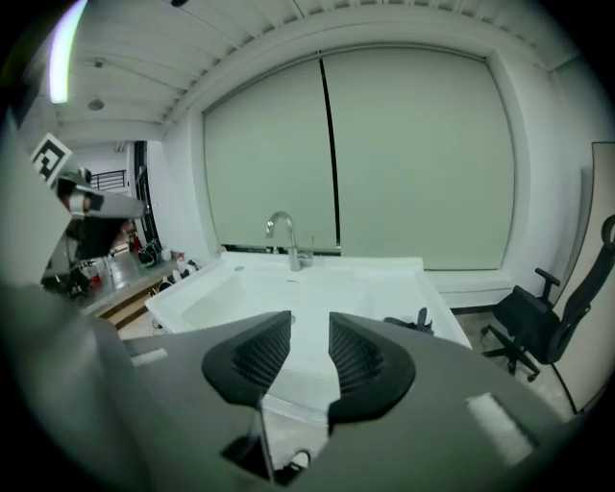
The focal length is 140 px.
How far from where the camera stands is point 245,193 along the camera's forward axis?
144.1cm

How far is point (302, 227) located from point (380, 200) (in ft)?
2.33

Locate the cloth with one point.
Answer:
(411, 325)

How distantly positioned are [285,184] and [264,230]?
1.755 ft

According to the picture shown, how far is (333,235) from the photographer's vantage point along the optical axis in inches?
49.40

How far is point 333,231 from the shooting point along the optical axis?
1.24 m

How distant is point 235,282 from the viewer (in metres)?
0.55

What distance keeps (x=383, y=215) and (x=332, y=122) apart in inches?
34.08

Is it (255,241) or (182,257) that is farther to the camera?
(182,257)

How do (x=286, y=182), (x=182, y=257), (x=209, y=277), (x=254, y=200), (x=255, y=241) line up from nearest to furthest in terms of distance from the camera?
(x=209, y=277) < (x=286, y=182) < (x=254, y=200) < (x=255, y=241) < (x=182, y=257)

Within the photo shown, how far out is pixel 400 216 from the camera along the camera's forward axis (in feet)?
3.32

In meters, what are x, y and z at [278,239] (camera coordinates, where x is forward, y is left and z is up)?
(1.468, 0.338, 0.030)

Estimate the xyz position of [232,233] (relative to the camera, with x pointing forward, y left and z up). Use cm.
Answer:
(169.4, 99.8, 12.3)

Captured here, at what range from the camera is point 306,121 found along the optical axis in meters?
1.02

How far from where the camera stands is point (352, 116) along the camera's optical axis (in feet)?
2.95

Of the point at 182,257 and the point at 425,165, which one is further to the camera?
the point at 182,257

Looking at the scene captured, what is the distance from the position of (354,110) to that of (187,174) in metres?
2.08

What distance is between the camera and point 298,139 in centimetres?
109.4
